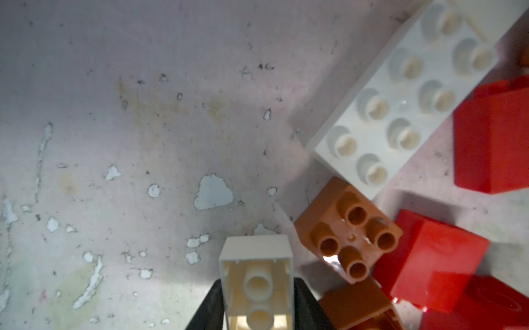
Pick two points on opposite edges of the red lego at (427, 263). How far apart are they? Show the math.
Actual size ≈ 3.8 cm
Edges: (410, 302), (446, 223)
Size in the image = √((446 − 410)² + (302 − 223)²) = 87 px
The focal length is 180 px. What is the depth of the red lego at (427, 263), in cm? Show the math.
Distance = focal length × actual size ÷ size in the image = 180 × 3.8 ÷ 87 = 7.9 cm
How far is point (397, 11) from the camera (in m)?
0.078
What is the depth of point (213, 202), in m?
0.096
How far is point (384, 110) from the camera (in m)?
0.070
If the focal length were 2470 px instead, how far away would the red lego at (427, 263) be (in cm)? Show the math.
Distance = focal length × actual size ÷ size in the image = 2470 × 3.8 ÷ 87 = 107.9 cm
